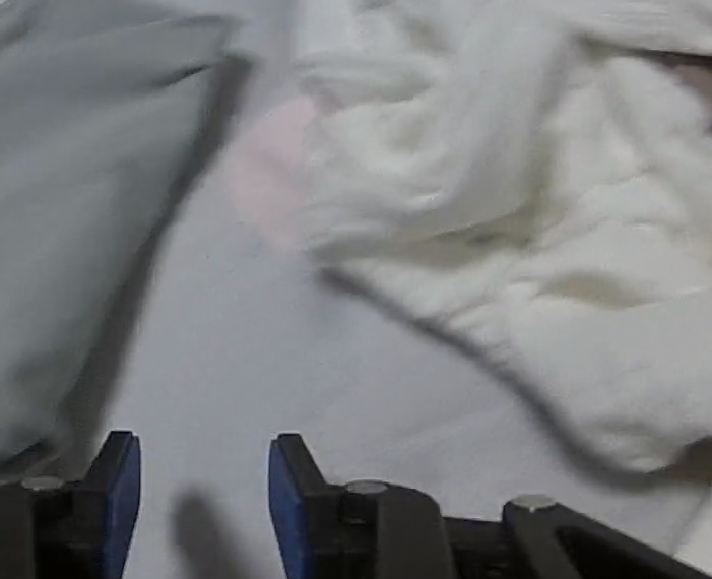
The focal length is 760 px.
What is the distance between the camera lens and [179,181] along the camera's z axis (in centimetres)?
22.7

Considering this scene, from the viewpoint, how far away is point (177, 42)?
0.788ft

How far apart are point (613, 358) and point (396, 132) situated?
3.36 inches

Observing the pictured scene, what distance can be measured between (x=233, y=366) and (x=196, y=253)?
38mm

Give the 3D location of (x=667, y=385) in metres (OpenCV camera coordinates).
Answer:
(0.070, 0.021, 0.159)

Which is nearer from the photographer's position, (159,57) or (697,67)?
(697,67)

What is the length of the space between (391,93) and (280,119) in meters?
0.049

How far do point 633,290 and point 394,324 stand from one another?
6.9 cm

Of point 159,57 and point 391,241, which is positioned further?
point 159,57

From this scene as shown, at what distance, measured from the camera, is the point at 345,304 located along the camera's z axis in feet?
0.711

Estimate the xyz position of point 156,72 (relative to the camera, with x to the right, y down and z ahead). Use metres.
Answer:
(-0.063, -0.070, 0.233)

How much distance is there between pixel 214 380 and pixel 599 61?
0.475 ft

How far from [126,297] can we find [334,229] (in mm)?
66

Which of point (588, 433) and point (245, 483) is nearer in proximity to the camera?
point (588, 433)

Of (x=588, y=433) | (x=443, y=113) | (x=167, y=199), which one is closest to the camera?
(x=588, y=433)

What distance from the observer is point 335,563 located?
96 millimetres

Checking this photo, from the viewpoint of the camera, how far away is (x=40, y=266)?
20.3 centimetres

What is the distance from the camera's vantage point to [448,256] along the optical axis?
0.202 m

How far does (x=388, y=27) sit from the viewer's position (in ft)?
0.733

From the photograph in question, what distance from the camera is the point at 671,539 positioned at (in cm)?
18.5

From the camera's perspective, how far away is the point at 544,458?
197 mm

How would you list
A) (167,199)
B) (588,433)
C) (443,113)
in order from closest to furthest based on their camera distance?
(588,433) < (443,113) < (167,199)

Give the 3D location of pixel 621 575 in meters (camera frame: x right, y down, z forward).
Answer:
(0.032, 0.032, 0.080)
